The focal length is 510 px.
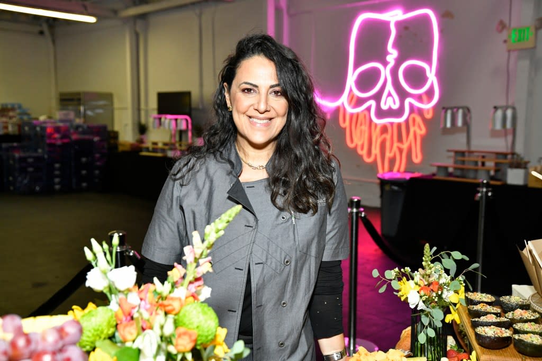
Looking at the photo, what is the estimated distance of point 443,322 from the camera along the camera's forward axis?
5.25 feet

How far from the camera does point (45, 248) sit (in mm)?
6238

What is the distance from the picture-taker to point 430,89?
25.4 ft

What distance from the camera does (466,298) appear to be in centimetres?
167

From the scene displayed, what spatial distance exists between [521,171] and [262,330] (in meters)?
5.11

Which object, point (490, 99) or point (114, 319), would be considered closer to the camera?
point (114, 319)

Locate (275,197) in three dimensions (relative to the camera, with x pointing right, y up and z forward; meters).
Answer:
(0.01, -0.05, 1.54)

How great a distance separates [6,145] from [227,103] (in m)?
11.1

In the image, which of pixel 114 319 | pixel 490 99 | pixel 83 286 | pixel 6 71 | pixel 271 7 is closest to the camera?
pixel 114 319

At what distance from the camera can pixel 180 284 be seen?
77cm

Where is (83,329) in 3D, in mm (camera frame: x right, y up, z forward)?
(-254, -202, 696)

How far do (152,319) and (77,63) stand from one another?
15.6 m

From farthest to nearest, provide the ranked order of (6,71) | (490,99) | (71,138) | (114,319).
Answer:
(6,71) → (71,138) → (490,99) → (114,319)

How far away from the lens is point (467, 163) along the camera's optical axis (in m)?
6.33

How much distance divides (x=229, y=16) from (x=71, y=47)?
6.60m

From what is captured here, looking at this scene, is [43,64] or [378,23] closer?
[378,23]

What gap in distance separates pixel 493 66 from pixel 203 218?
262 inches

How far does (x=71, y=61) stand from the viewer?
15.1m

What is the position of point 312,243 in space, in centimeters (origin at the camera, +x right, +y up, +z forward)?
(12, -19, 154)

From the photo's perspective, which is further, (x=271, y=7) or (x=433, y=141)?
(x=271, y=7)

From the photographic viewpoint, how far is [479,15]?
23.4 ft

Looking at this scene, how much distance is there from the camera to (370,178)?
862 cm

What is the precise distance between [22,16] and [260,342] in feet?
52.1
